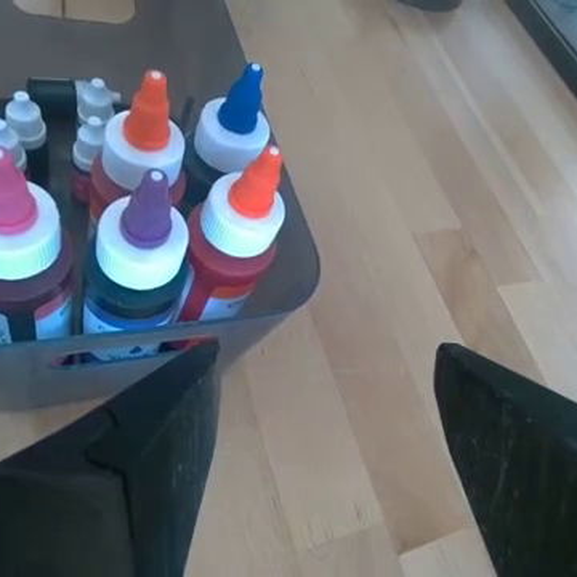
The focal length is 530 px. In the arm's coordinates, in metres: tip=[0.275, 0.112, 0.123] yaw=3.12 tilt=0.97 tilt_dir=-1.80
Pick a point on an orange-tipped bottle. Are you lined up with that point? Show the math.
Orange-tipped bottle: at (238, 218)
Where the gripper would land if lowered straight down: (211, 508)
Error right in the image ≈ -0.016 m (measured parallel to the ground, though from here the point appears right of the landing spot)
Error up in the image ≈ 0.064 m
Image right, in the arm's axes = (cos(yaw), sin(yaw)) = (cos(3.12), sin(3.12)) = (-1.000, 0.022)
Image up, in the arm's axes = (-sin(yaw), cos(yaw)) = (-0.022, -1.000)
Move = error right × image right + error up × image up = -0.016 × (-1.000, 0.022) + 0.064 × (-0.022, -1.000) = (0.015, -0.064) m
Goal = tip + move = (0.275, 0.112) + (0.015, -0.064) = (0.290, 0.048) m
Length of the move = √(0.015² + (-0.064)²) = 0.066 m
Lined up (within 0.02 m)? 0.066 ≥ 0.02, so no
